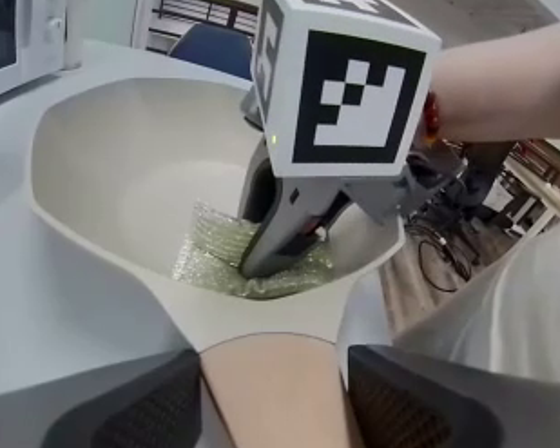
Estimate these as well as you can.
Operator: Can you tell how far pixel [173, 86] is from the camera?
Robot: 0.286 m
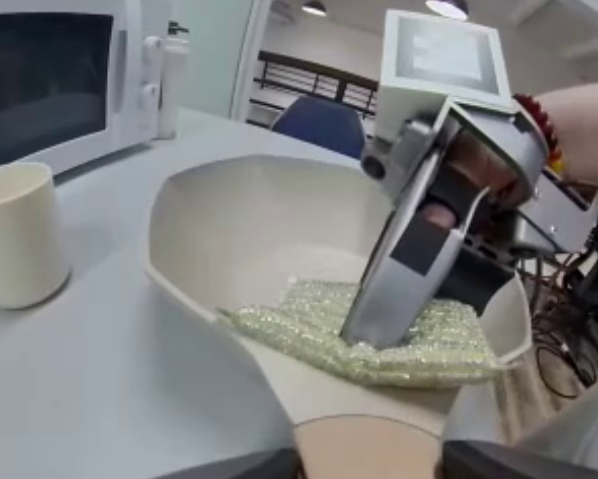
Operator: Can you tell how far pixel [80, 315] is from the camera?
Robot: 0.227 m
